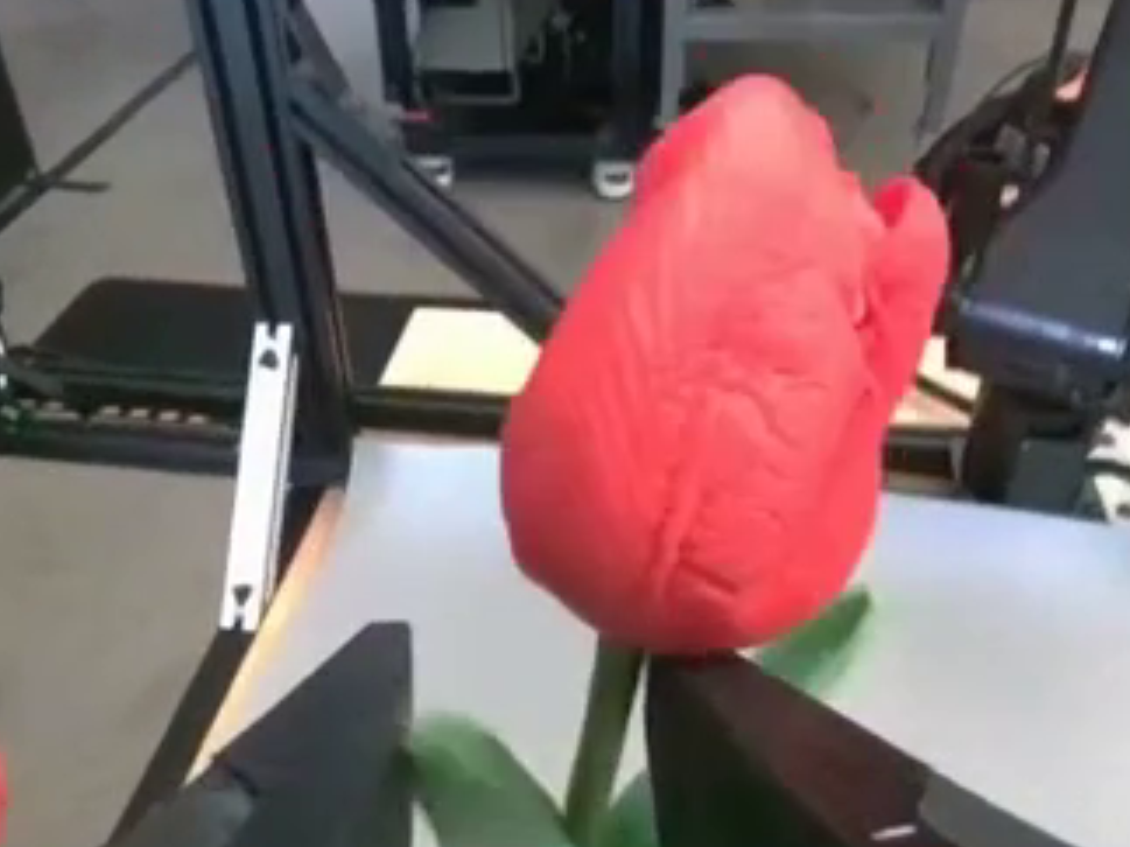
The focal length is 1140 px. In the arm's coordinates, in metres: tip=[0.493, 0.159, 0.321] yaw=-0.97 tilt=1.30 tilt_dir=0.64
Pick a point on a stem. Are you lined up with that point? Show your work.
Stem: at (617, 663)
Spot straight below the gripper: (540, 666)
Gap right in the picture ≈ 0.007 m
Gap up in the picture ≈ 0.000 m
Picture right, in the arm's axes = (cos(yaw), sin(yaw)) = (cos(-0.97), sin(-0.97)) = (0.565, -0.825)
Picture up, in the arm's axes = (-sin(yaw), cos(yaw)) = (0.825, 0.565)
Move = gap right × picture right + gap up × picture up = 0.007 × (0.565, -0.825) + 0.000 × (0.825, 0.565) = (0.004, -0.006) m
Target = tip + move = (0.493, 0.159) + (0.004, -0.006) = (0.497, 0.153) m
Length of the move = √(0.004² + (-0.006)²) = 0.007 m
Lined up (within 0.02 m)? 0.007 < 0.02, so yes
